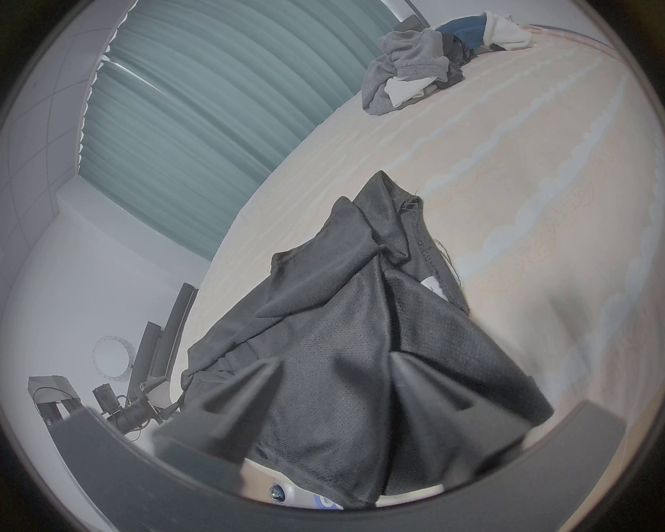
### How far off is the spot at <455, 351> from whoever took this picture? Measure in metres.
0.068 m.

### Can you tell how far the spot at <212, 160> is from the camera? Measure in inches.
52.2 in.

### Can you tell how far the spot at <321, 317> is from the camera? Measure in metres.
0.132 m.

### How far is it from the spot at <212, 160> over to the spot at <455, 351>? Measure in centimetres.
198.8 cm.

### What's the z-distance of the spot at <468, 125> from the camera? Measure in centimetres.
13.2 cm.

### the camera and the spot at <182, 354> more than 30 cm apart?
Yep.

